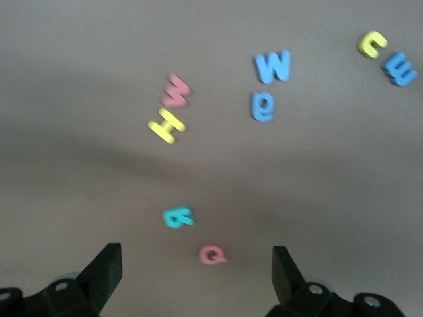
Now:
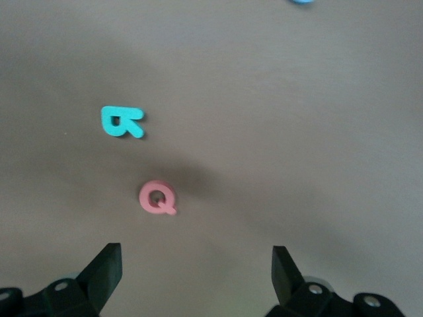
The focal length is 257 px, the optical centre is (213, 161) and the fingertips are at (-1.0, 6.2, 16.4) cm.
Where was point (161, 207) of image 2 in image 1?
[215, 259]
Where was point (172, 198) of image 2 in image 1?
[223, 253]
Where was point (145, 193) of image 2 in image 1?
[202, 252]
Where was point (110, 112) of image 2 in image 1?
[169, 214]
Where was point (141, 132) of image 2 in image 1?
[193, 221]
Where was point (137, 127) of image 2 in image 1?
[189, 219]
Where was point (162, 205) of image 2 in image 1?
[216, 257]
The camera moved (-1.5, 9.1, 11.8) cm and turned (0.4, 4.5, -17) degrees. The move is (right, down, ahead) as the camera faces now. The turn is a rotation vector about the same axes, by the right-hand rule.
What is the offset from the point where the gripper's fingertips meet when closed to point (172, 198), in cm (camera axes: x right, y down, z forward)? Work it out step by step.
In image 1: (223, 253)
Lens distortion: small
Without the rotation = (223, 253) rotated by (-0.4, -4.5, 17) degrees = (175, 251)
Shift in y = 251 - 198 = 53 px
Pixels from centre = 251 - 161 = 90 px
Depth = (focal length * move down - pixels from centre * move ahead) / shift = (257 * 9.1 - 90 * 11.8) / 53 = (2338.7 - 1062) / 53 = 1276.7 / 53 = 24.1 cm
Right of the camera = (x - centre x) * depth / focal length = (172 - 213) * 24.1 / 257 = -3.8 cm
Down from the camera = (y - centre y) * depth / focal length = (198 - 161) * 24.1 / 257 = 3.5 cm
Offset = (right, down, depth) - fingertips = (-3.8, 3.5, 24.1) - (-1.0, 6.2, 16.4) = (-2.8, -2.7, 7.7) cm
Would closing now pinch that exact spot? no
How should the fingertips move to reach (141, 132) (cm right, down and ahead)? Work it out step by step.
In image 1: (193, 221)
Lens distortion: small
Without the rotation = (193, 221) rotated by (-0.4, -4.5, 17) degrees = (156, 212)
Shift in y = 212 - 132 = 80 px
Pixels from centre = 212 - 161 = 51 px
Depth = (focal length * move down - pixels from centre * move ahead) / shift = (257 * 9.1 - 51 * 11.8) / 80 = (2338.7 - 601.8) / 80 = 1736.9 / 80 = 21.7 cm
Right of the camera = (x - centre x) * depth / focal length = (141 - 213) * 21.7 / 257 = -6.1 cm
Down from the camera = (y - centre y) * depth / focal length = (132 - 161) * 21.7 / 257 = -2.4 cm
Offset = (right, down, depth) - fingertips = (-6.1, -2.4, 21.7) - (-1.0, 6.2, 16.4) = (-5.1, -8.6, 5.3) cm
Would closing now pinch that exact spot? no
